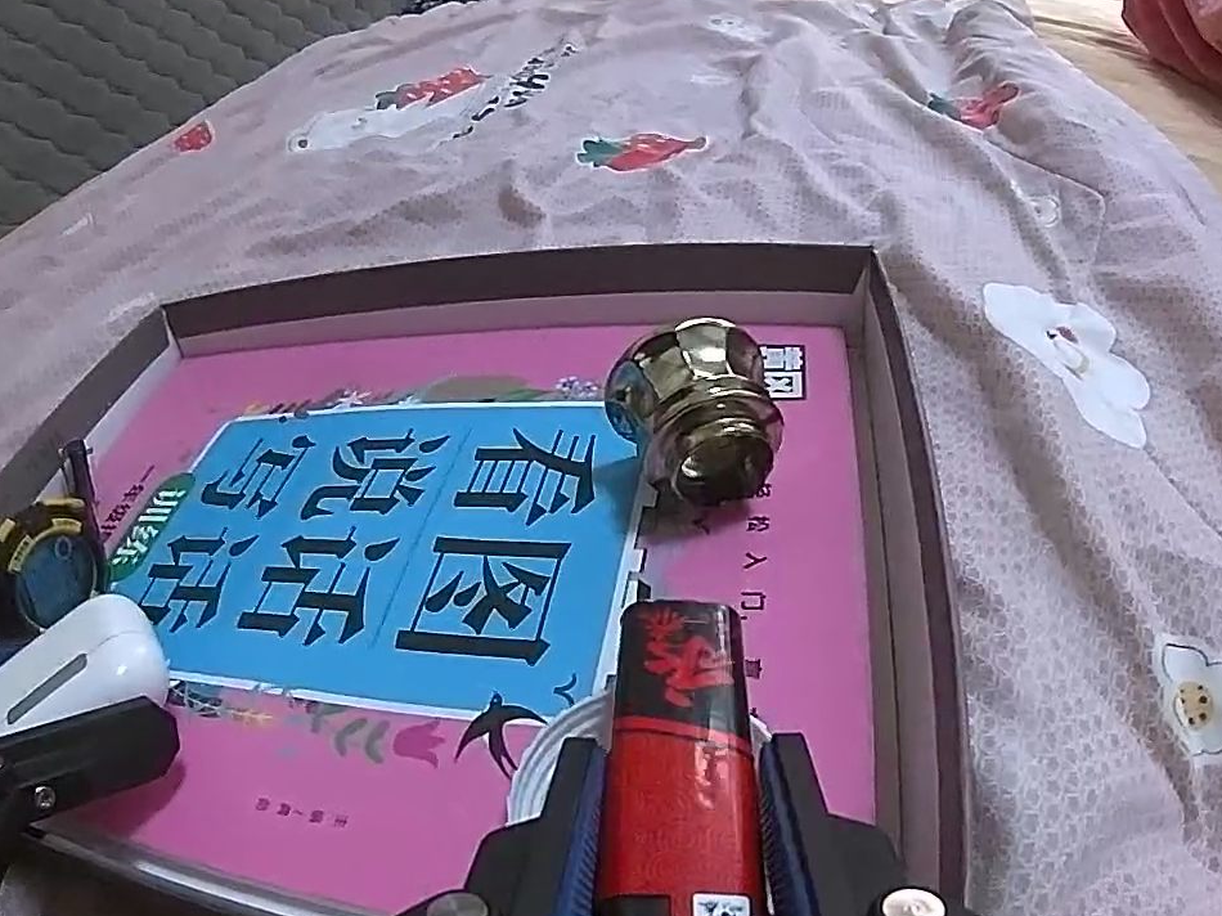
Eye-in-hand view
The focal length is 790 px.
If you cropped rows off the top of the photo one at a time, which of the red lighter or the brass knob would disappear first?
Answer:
the brass knob
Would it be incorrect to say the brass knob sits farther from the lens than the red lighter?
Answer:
no
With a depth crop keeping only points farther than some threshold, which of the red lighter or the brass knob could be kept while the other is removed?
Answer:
the brass knob
